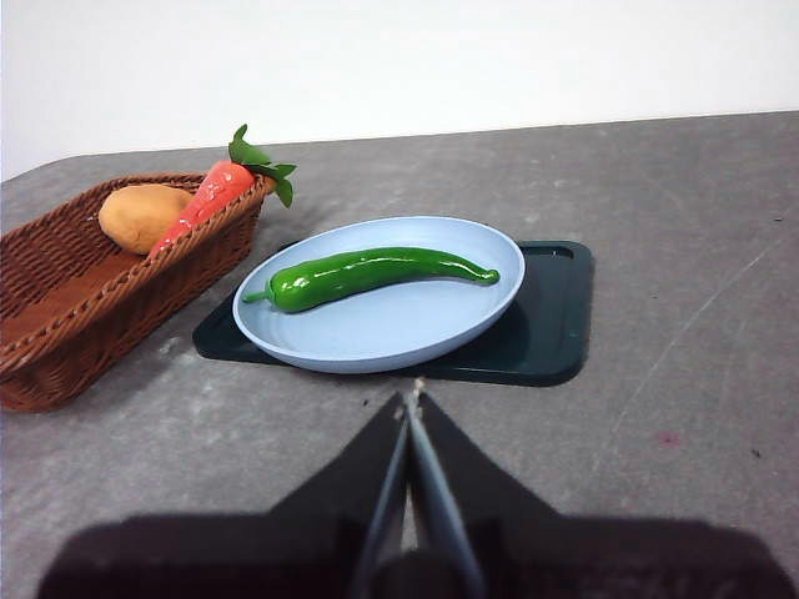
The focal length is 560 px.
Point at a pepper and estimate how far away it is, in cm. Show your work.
Pixel: (303, 286)
Edge pixels: (265, 290), (469, 260)
Apparent span = √((469 − 265)² + (290 − 260)²) = 206 px
Physical span ≈ 14.5 cm
Distance from the camera = focal length × physical span ÷ apparent span = 560 × 14.5 ÷ 206 = 39.4 cm
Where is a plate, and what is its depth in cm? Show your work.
Pixel: (392, 327)
Edge pixels: (238, 326), (523, 263)
Apparent span = √((523 − 238)² + (326 − 263)²) = 292 px
Physical span ≈ 18.7 cm
Distance from the camera = focal length × physical span ÷ apparent span = 560 × 18.7 ÷ 292 = 35.9 cm
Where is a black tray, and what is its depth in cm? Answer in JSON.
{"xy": [537, 346], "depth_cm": 33.8}
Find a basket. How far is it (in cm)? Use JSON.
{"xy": [65, 323], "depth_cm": 32.3}
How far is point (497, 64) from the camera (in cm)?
67.5
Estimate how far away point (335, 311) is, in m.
0.40
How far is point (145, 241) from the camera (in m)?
0.48
